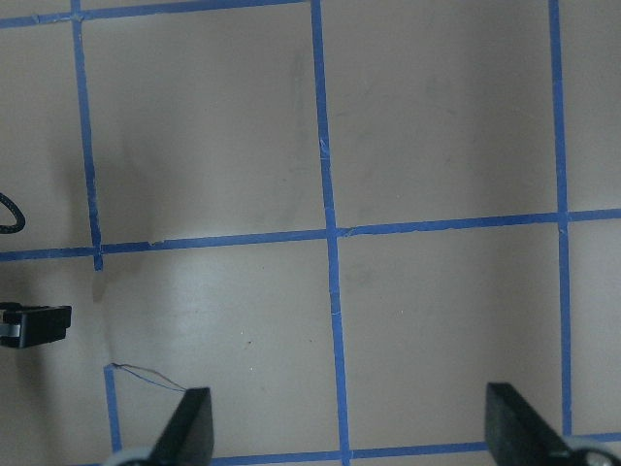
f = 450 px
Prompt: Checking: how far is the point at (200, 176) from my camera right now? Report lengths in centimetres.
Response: 46.7

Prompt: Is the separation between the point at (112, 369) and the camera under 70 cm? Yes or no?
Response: Yes

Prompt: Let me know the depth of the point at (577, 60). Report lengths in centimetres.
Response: 45.2

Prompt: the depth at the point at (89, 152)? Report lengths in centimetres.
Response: 46.7

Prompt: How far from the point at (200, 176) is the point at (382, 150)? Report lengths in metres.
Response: 0.190

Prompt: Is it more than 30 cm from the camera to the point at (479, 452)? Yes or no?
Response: Yes

